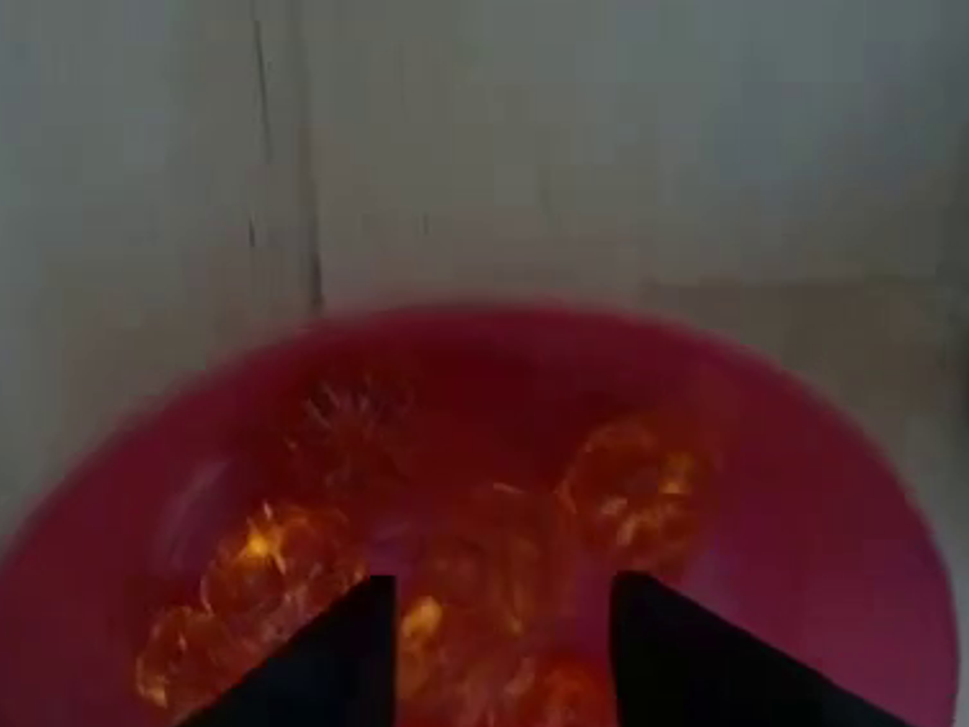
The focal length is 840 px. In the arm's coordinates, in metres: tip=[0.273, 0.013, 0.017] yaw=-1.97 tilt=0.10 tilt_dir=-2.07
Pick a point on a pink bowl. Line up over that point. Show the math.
Pink bowl: at (823, 553)
Spot straight below the gripper: (472, 546)
Error right in the picture ≈ 0.054 m
Error up in the picture ≈ -0.001 m
Picture right, in the arm's axes = (cos(yaw), sin(yaw)) = (cos(-1.97), sin(-1.97)) = (-0.389, -0.921)
Picture up, in the arm's axes = (-sin(yaw), cos(yaw)) = (0.921, -0.389)
Move = error right · picture right + error up · picture up = 0.054 · (-0.389, -0.921) + (-0.001) · (0.921, -0.389) = (-0.022, -0.049) m
Goal = tip + move = (0.273, 0.013) + (-0.022, -0.049) = (0.251, -0.036) m
Length of the move = √((-0.022)² + (-0.049)²) = 0.054 m
Lined up already (within 0.02 m)? 0.054 ≥ 0.02, so no
